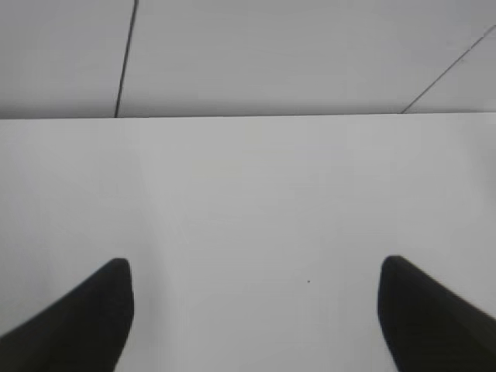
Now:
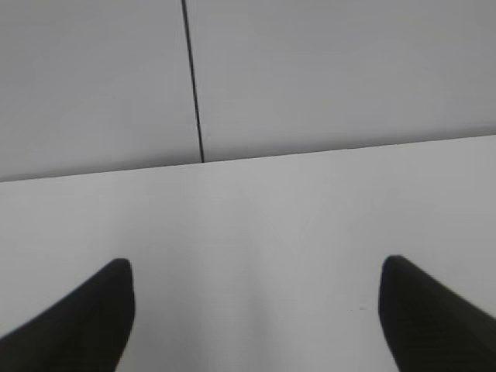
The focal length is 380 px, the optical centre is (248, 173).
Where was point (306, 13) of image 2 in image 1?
out of view
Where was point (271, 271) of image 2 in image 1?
[208, 242]
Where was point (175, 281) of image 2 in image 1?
[96, 258]
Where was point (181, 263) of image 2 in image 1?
[102, 235]
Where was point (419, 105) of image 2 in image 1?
[344, 77]
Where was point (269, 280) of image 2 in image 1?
[207, 252]
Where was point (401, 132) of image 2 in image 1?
[320, 101]
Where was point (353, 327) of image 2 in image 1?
[291, 295]
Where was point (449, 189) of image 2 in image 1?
[358, 160]
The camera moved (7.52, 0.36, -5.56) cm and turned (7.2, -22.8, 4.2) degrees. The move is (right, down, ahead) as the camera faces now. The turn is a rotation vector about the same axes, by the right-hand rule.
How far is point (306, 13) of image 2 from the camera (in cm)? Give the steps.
In image 1: out of view, so can't triangulate
Depth by eye ≈ 32.2 cm
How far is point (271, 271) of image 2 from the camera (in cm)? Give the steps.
In image 1: (208, 242)
Lens distortion: small
With the camera's turn undone = (208, 242) rotated by (-7.2, 22.8, -4.2) degrees = (372, 295)
Shift in x = 372 - 271 = 101 px
Pixels from centre = 372 - 248 = 124 px
Depth = (focal length * move right - pixels from centre * move ahead) / shift = (380 * 7.52 - 124 * (-5.56)) / 101 = (2857.6 - (-689.44)) / 101 = 3547.04 / 101 = 35.1 cm
